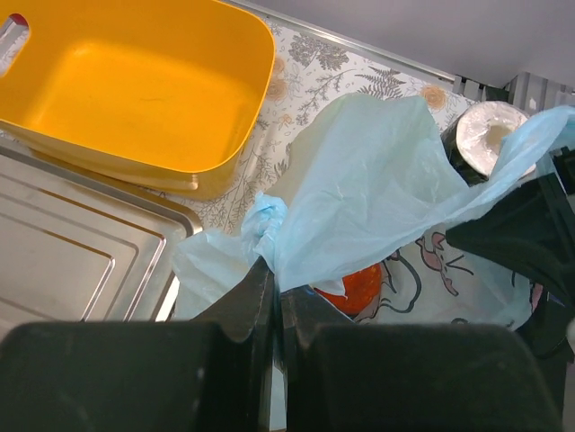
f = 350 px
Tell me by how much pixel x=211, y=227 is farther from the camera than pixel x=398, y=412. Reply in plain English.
With pixel x=398, y=412 set to zero depth, pixel x=211, y=227 sits at 15.9 inches.
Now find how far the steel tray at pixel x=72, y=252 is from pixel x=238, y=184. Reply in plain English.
distance from pixel x=238, y=184 to the steel tray at pixel x=72, y=252 is roughly 8.4 inches
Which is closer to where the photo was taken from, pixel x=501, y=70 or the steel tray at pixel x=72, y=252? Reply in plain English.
Weighing pixel x=501, y=70 against the steel tray at pixel x=72, y=252 for camera distance, the nearer is the steel tray at pixel x=72, y=252.
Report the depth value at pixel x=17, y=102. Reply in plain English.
As far as I can tell, pixel x=17, y=102 is 16.6 inches from the camera.
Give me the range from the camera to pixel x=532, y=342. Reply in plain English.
The z-distance from the camera to pixel x=532, y=342 is 16.9 inches.
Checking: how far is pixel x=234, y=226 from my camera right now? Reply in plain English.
The scene depth at pixel x=234, y=226 is 17.2 inches.
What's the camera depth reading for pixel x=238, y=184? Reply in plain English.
Seen from the camera, pixel x=238, y=184 lies at a depth of 17.8 inches.
